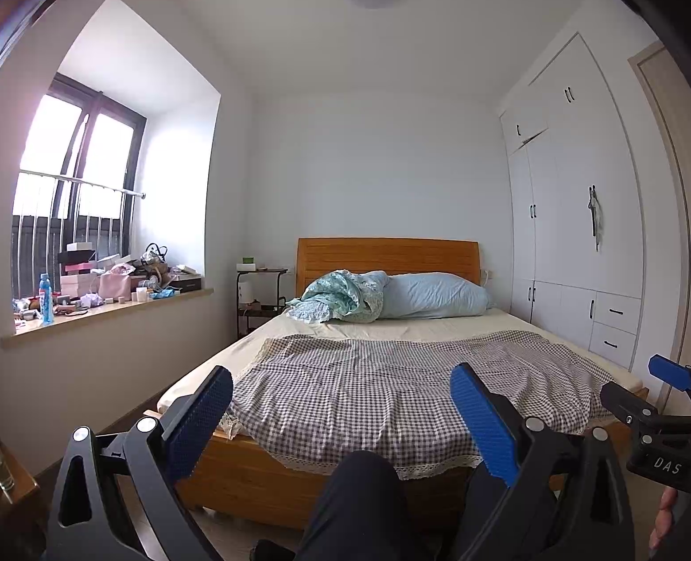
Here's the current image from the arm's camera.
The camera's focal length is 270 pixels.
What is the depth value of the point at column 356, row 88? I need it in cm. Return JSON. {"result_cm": 243.4}
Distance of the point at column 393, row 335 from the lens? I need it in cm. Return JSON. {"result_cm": 140.9}
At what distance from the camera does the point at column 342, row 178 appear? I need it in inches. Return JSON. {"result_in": 100.0}
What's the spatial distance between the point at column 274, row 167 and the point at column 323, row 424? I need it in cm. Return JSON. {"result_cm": 258.9}
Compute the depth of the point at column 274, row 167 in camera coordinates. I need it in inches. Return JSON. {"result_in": 101.4}
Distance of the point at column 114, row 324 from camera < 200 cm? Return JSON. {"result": true}
